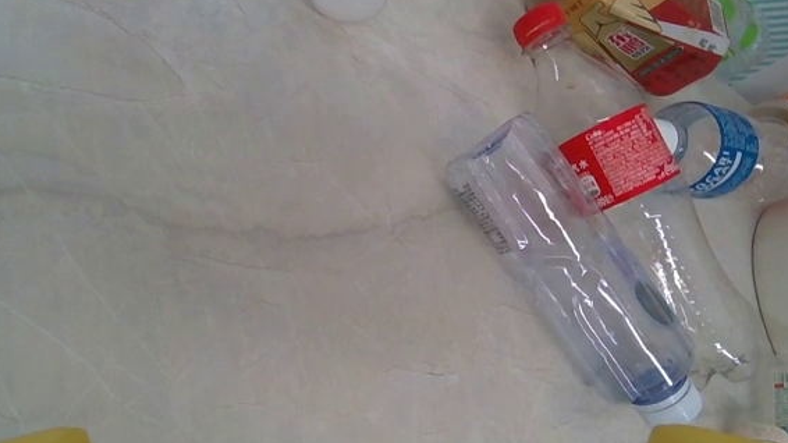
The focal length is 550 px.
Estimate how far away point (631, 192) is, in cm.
30.0
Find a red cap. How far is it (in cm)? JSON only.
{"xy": [543, 18], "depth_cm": 32.3}
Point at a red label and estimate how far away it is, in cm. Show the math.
Pixel: (620, 158)
Edges: (600, 122), (638, 194)
Span in pixels = sqrt((638 - 600)^2 + (194 - 122)^2) = 81 px
True span: about 4.4 cm
Depth = focal length * true span / span in pixels = 550 * 4.4 / 81 = 29.9 cm
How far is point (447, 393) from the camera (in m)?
0.261
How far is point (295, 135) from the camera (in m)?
0.261
